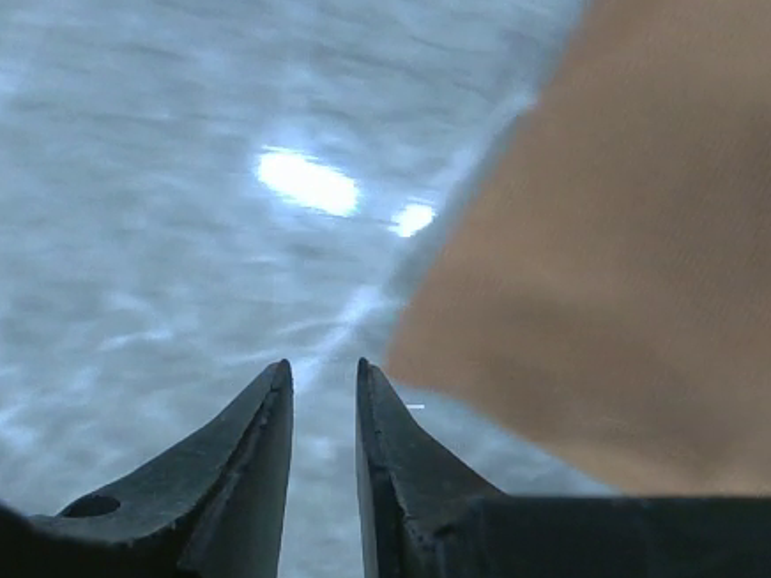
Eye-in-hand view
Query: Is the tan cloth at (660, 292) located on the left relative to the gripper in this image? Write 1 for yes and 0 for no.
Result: 0
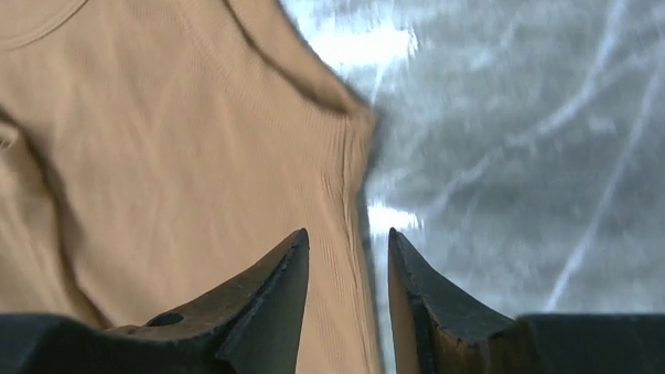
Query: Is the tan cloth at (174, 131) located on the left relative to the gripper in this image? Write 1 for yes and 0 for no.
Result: 1
